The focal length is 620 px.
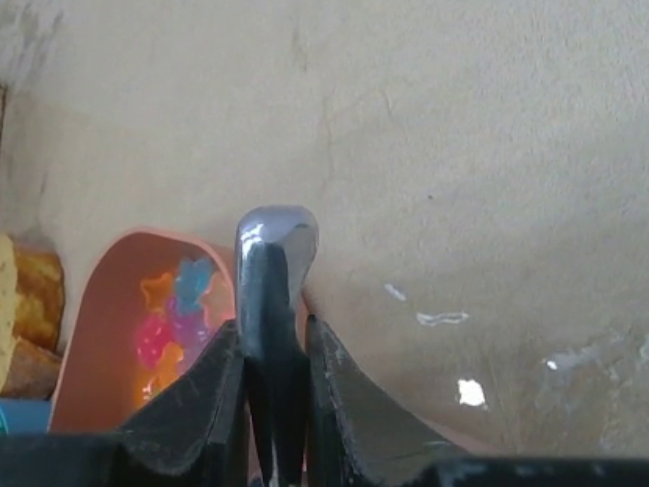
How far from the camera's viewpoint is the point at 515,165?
18.8 cm

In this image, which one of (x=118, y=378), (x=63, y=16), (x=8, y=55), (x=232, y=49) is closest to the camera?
(x=118, y=378)

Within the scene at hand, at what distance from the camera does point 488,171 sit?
19.3 cm

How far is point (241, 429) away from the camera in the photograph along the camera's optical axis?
92mm

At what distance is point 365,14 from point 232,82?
75 mm

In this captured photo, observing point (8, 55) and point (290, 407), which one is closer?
point (290, 407)

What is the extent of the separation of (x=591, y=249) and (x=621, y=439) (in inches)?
1.92

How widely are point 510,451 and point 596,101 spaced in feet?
0.328

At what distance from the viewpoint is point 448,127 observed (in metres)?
0.205

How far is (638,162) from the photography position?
166 millimetres

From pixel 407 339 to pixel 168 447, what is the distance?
13.2 cm

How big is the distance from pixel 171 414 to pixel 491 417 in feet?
0.378

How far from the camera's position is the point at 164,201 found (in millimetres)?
300

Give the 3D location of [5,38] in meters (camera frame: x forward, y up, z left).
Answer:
(0.499, 0.171, 0.266)

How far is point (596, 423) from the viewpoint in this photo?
0.158 m

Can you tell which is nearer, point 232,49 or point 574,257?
point 574,257

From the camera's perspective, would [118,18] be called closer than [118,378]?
No

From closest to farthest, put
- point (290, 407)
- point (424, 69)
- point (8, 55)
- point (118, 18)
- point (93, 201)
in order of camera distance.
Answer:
point (290, 407), point (424, 69), point (93, 201), point (118, 18), point (8, 55)

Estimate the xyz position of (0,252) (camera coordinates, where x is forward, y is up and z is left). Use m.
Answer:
(0.355, -0.006, 0.194)

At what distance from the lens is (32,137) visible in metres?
0.420

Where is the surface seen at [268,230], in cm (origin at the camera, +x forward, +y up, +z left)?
(10.4, 0.2, 1.0)

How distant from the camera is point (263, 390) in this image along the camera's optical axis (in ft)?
0.371

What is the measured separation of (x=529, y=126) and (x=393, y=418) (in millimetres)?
126
